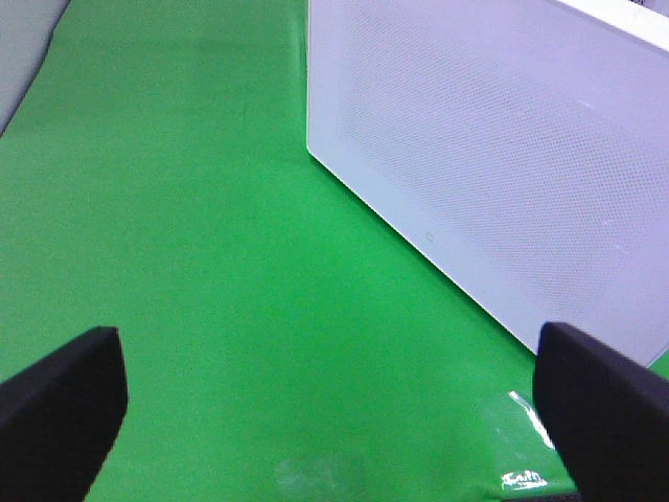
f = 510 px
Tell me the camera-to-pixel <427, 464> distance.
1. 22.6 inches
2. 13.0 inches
2.
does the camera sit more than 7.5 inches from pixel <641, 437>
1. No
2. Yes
1.
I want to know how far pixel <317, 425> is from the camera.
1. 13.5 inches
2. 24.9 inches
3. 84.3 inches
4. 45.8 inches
1.
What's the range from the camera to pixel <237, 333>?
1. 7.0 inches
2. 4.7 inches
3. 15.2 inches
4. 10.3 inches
3.
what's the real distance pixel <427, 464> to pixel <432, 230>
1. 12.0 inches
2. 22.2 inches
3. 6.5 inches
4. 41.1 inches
3.
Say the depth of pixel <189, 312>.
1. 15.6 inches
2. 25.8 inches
1.
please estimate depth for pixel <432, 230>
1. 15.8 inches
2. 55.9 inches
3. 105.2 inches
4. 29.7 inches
1.
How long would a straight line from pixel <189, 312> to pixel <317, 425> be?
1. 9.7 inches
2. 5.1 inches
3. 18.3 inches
2.
